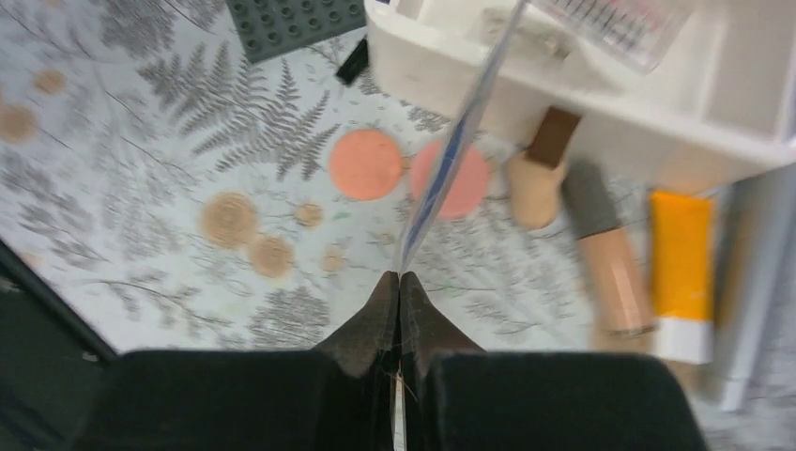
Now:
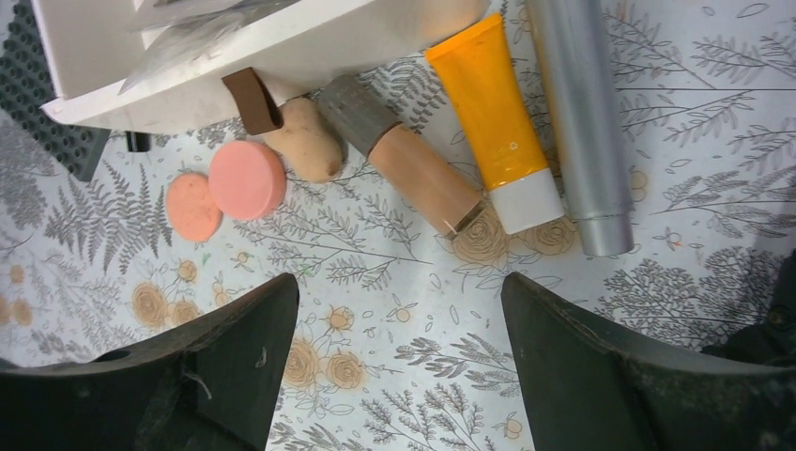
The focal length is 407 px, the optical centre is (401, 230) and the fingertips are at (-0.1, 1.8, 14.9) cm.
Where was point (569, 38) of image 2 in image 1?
[777, 257]
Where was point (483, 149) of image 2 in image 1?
[674, 284]
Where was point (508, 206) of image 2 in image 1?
[668, 335]
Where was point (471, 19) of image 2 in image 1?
[690, 192]
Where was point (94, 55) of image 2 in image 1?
out of view
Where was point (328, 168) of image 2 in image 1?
[545, 222]
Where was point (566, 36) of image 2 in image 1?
[776, 255]
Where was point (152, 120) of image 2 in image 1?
[416, 76]
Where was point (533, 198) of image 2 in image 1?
[695, 340]
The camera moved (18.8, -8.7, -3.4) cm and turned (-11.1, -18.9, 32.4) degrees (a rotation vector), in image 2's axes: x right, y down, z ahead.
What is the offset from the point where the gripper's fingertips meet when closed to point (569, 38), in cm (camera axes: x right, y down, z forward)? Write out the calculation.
Match in image 1: (777, 257)
Lens distortion: small
With the camera's turn undone = (777, 257) rotated by (11.1, 18.9, -32.4) degrees = (1088, -219)
Parallax in x = 1088 - 569 = 519 px
Pixels from centre = 1088 - 401 = 687 px
Depth = (focal length * move right - pixels from centre * move ahead) / parallax = (407 * 18.8 - 687 * (-3.4)) / 519 = (7651.6 - (-2335.8)) / 519 = 9987.4 / 519 = 19.2 cm
Right of the camera ≈ 8.0 cm
Down from the camera ≈ -9.2 cm
Offset = (right, down, depth) - fingertips = (8.0, -9.2, 19.2) - (-0.1, 1.8, 14.9) = (8.1, -11.0, 4.3) cm
Between the fingers? no
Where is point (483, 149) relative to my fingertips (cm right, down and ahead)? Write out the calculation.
Match in image 1: (674, 284)
Lens distortion: small
With the camera's turn undone = (674, 284) rotated by (11.1, 18.9, -32.4) degrees = (899, -53)
Parallax in x = 899 - 483 = 416 px
Pixels from centre = 899 - 401 = 498 px
Depth = (focal length * move right - pixels from centre * move ahead) / parallax = (407 * 18.8 - 498 * (-3.4)) / 416 = (7651.6 - (-1693.2)) / 416 = 9344.8 / 416 = 22.5 cm
Right of the camera = (x - centre x) * depth / focal length = (483 - 401) * 22.5 / 407 = 4.5 cm
Down from the camera = (y - centre y) * depth / focal length = (149 - 230) * 22.5 / 407 = -4.5 cm
Offset = (right, down, depth) - fingertips = (4.5, -4.5, 22.5) - (-0.1, 1.8, 14.9) = (4.6, -6.3, 7.6) cm
Between the fingers? no
